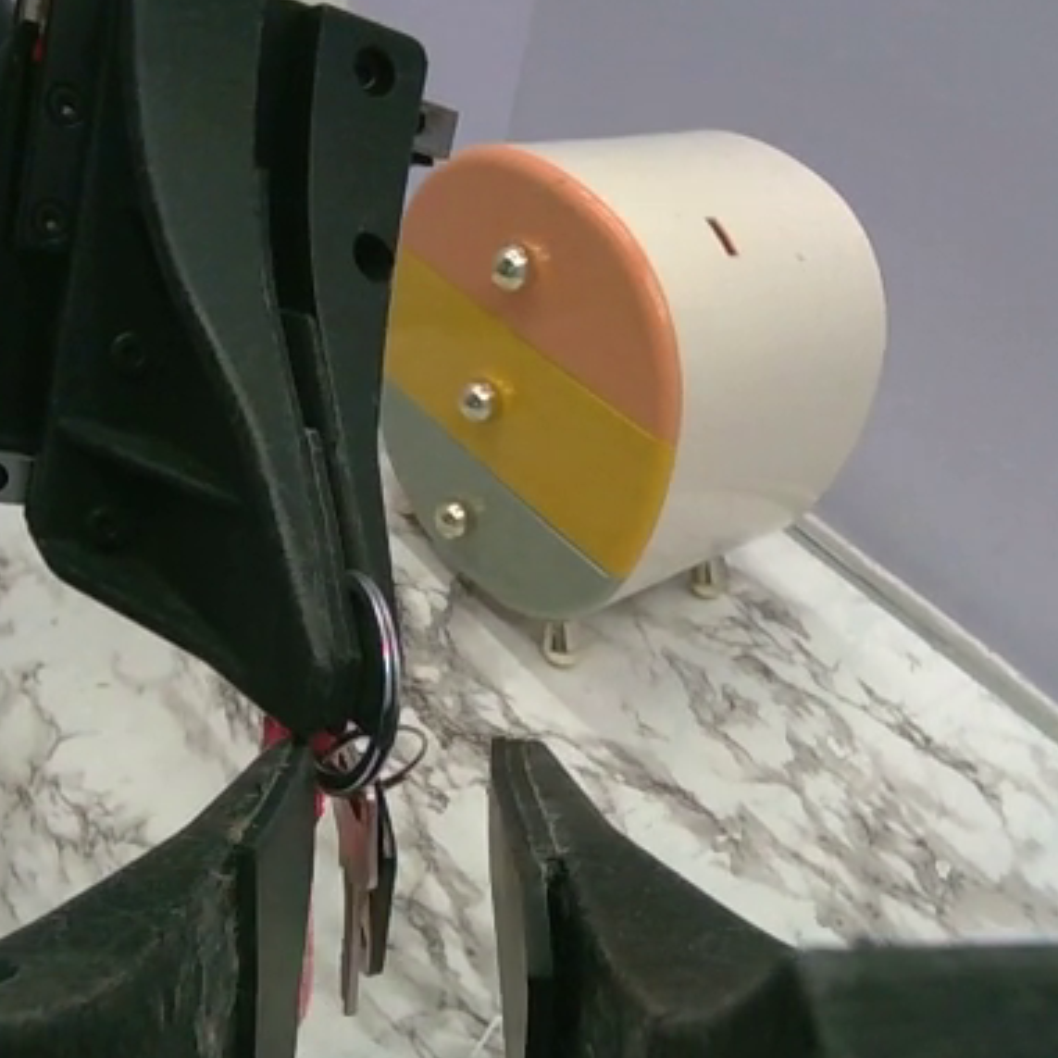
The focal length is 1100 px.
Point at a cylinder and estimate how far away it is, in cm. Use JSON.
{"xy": [634, 351], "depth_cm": 48.5}
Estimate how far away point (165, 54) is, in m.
0.163
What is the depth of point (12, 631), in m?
0.583
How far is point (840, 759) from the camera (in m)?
0.609
